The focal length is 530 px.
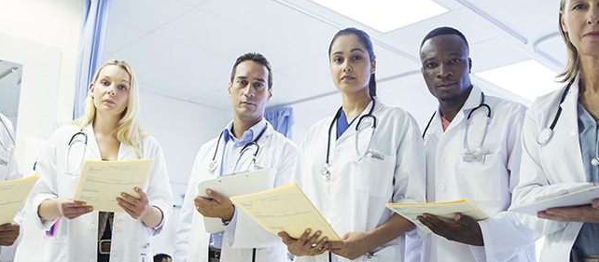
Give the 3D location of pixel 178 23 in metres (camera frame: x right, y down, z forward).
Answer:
(-1.10, -0.98, 4.87)

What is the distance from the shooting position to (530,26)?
4646 mm

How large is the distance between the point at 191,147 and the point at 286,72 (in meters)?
2.29

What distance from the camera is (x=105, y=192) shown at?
83.3 inches

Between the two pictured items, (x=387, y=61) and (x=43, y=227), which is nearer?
(x=43, y=227)

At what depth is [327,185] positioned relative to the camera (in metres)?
2.09

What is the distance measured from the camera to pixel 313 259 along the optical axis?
1.96 m

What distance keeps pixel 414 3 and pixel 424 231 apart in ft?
9.23

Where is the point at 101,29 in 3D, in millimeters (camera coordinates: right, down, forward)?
(-1491, -765, 4040)

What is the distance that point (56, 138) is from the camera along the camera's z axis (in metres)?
2.61

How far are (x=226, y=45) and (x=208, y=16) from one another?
2.19 ft

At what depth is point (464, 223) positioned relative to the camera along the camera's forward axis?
5.71ft

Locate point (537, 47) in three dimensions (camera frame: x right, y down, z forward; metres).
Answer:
(2.30, -0.81, 5.06)

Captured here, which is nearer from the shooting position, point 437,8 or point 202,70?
point 437,8

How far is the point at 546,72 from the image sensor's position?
574 centimetres

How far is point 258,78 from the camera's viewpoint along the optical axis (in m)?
2.78

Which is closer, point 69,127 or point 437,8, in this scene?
point 69,127

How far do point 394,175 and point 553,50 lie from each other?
12.8ft

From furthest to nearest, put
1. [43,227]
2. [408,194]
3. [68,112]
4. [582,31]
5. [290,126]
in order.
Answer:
1. [290,126]
2. [68,112]
3. [43,227]
4. [408,194]
5. [582,31]

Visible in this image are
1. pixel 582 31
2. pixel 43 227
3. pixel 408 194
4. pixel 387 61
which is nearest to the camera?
pixel 582 31

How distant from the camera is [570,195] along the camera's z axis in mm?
1273

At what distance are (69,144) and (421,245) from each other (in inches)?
67.1

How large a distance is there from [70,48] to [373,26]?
2.52 metres
